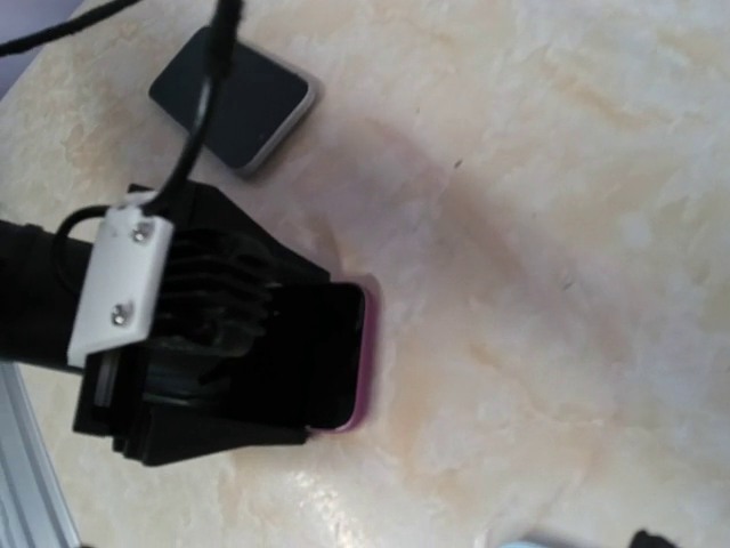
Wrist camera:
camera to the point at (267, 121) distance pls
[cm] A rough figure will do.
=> Approximately 34 centimeters.
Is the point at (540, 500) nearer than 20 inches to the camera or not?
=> Yes.
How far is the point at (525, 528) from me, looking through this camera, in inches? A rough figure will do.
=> Approximately 8 inches.
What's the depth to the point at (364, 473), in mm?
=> Approximately 252 millimeters.
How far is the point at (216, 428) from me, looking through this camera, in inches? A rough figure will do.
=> Approximately 9 inches.
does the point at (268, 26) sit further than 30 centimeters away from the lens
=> Yes.
